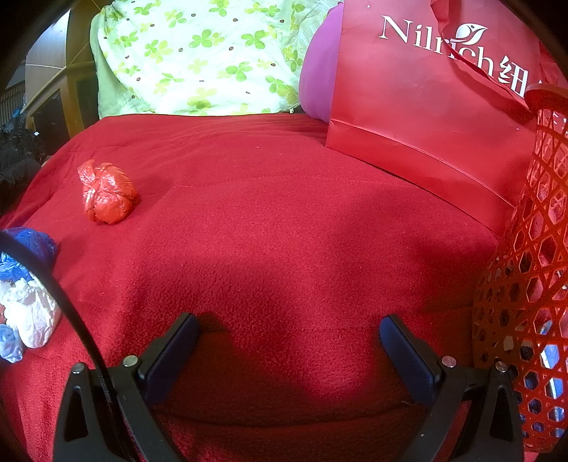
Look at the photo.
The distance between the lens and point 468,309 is 10 cm.
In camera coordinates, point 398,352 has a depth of 8 cm.
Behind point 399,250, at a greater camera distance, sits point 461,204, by 4 cm.
